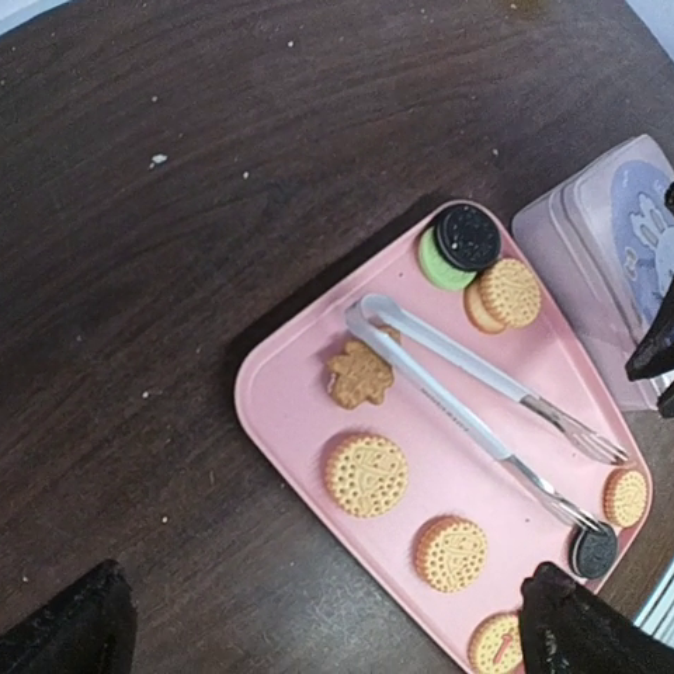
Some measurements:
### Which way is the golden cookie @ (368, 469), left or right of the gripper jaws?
right

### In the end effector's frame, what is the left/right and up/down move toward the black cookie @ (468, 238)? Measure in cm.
You'd move 8.9 cm right and 3.5 cm up.

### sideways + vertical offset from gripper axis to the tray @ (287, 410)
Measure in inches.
It's 0.9 in left and 2.0 in down.

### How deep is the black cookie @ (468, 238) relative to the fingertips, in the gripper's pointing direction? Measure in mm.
Roughly 228 mm ahead of the tips.

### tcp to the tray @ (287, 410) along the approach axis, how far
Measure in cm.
The tray @ (287, 410) is 16.0 cm ahead.

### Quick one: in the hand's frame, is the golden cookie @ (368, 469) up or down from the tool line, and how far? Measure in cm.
The gripper should go 8.0 cm down.

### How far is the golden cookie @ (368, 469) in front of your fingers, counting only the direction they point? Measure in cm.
Roughly 14.5 cm ahead of the tips.

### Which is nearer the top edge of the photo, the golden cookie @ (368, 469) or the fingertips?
The golden cookie @ (368, 469) is closer to the top edge than the fingertips.

